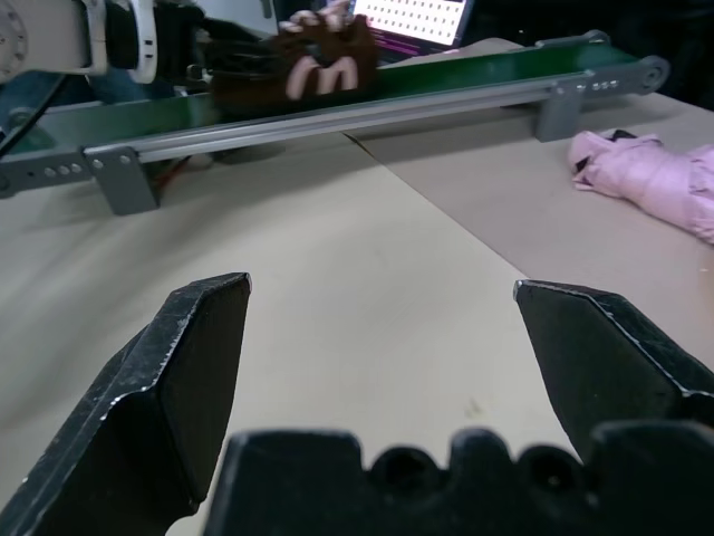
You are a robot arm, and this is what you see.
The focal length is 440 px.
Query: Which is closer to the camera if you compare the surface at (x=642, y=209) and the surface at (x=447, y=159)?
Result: the surface at (x=642, y=209)
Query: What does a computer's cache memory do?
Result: It keeps frequently used data close to the processor so it can be accessed faster.
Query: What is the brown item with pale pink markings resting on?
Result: The green conveyor belt
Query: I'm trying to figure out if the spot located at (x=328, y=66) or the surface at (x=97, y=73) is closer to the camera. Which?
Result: the surface at (x=97, y=73)
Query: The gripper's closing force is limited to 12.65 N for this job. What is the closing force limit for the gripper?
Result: 12.65 N
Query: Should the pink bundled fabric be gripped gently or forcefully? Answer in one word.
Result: Gently
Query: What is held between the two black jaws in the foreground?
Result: Nothing, they're empty
